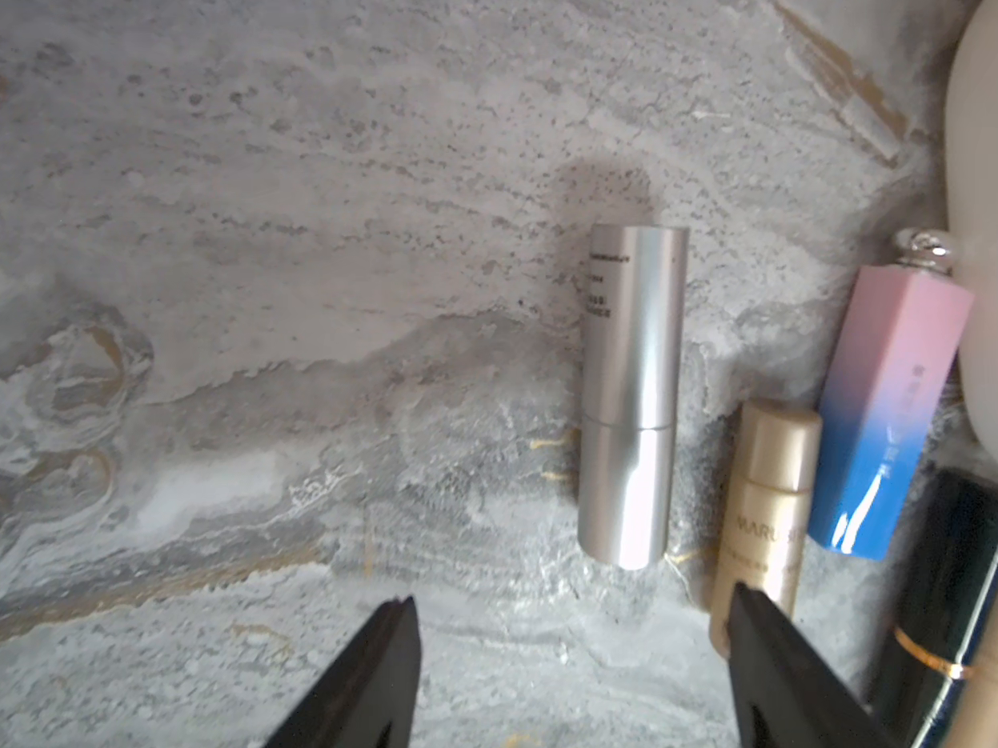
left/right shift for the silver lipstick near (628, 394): 12 millimetres right
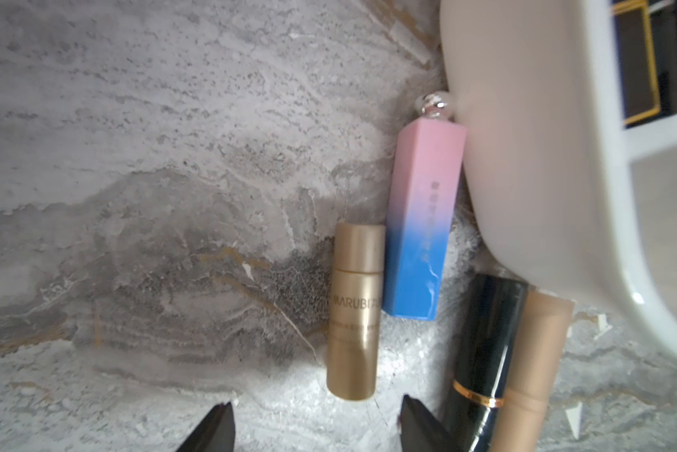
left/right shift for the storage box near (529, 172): 65 millimetres right
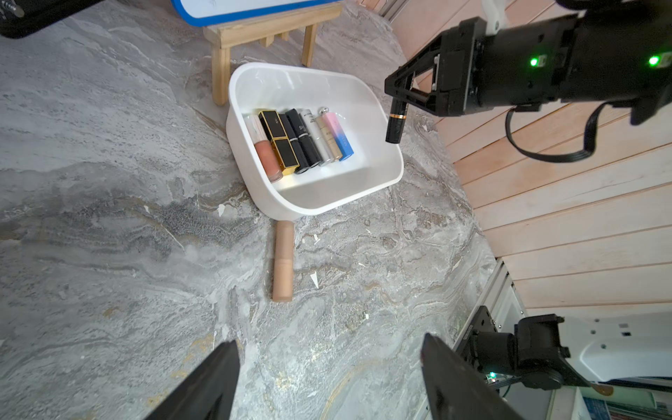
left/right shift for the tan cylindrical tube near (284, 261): 48 millimetres left
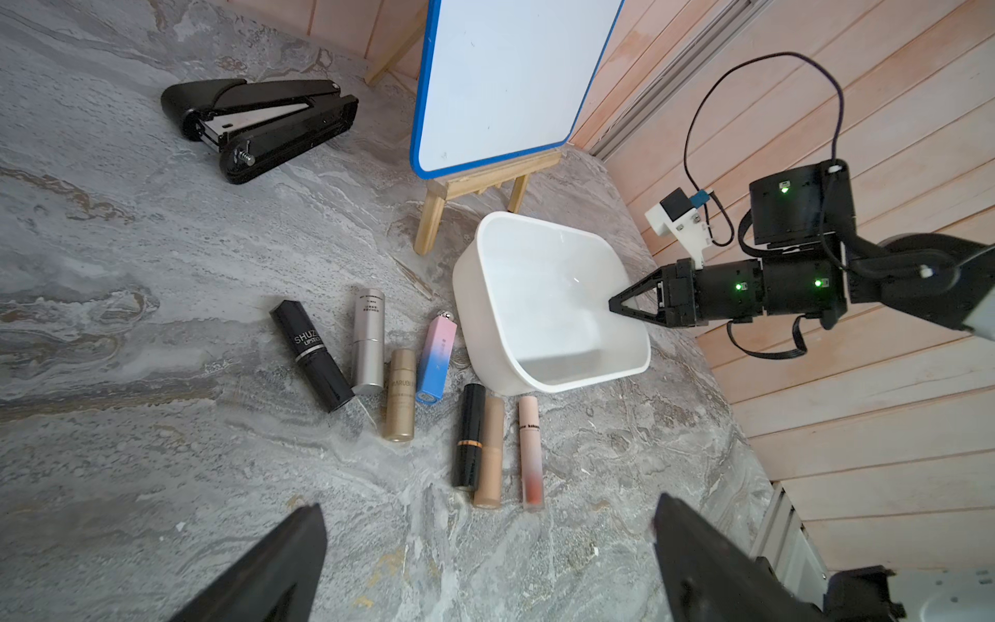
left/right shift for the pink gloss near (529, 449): 37 millimetres right
